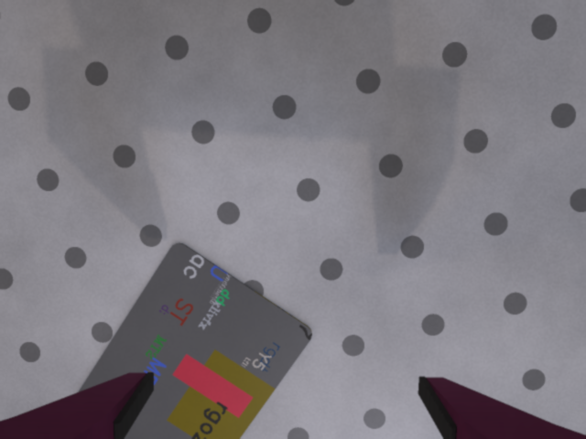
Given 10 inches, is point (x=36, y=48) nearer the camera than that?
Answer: yes
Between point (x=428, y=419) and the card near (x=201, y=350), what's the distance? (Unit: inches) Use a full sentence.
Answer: The direct distance between point (x=428, y=419) and the card near (x=201, y=350) works out to 3.1 inches.
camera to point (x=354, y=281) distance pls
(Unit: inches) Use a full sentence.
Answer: The distance between the lens and point (x=354, y=281) is 5.3 inches.
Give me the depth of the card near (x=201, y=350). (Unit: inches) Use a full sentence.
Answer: From the viewpoint of this photo, the card near (x=201, y=350) is 5.5 inches away.
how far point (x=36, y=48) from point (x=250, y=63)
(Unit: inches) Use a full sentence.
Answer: The Euclidean distance from point (x=36, y=48) to point (x=250, y=63) measures 2.6 inches.
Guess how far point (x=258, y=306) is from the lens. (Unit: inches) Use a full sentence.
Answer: The image puts point (x=258, y=306) at a depth of 5.4 inches.
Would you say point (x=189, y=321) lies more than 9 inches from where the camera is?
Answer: no
